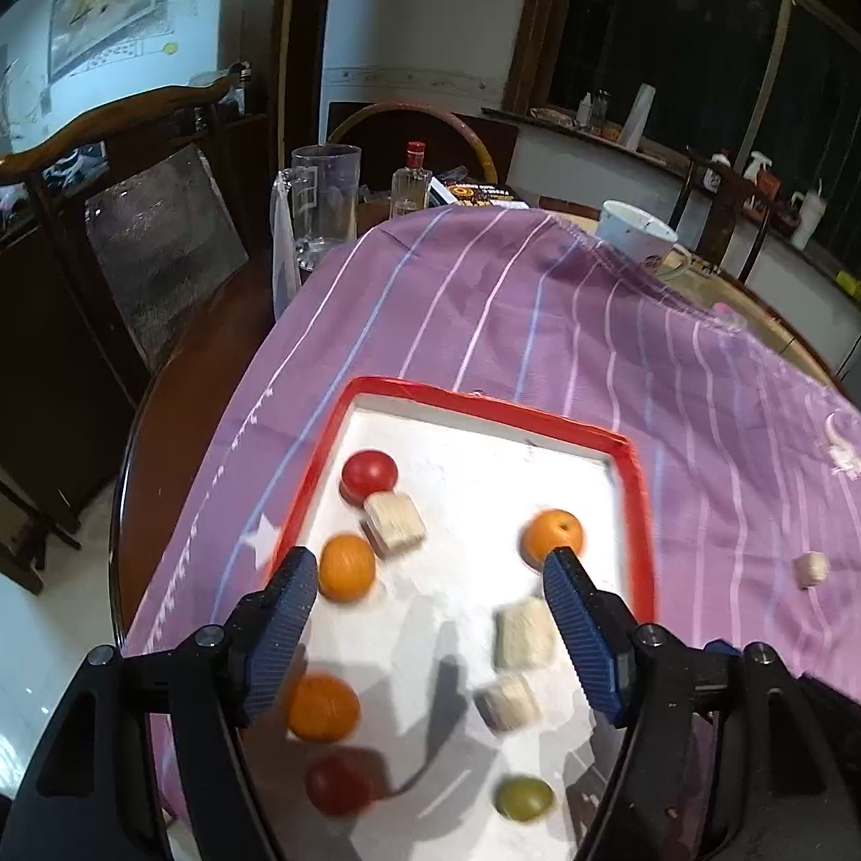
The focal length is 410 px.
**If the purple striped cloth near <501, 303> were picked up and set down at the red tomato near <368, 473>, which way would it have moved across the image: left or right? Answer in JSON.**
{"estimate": "left"}

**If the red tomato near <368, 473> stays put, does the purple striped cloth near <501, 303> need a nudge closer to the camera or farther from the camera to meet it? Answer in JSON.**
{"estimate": "closer"}

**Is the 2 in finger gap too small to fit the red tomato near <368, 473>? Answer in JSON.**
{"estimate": false}

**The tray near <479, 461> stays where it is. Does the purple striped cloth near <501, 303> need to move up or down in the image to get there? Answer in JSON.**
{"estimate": "down"}

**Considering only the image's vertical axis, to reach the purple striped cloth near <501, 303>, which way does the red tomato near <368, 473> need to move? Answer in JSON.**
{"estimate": "up"}

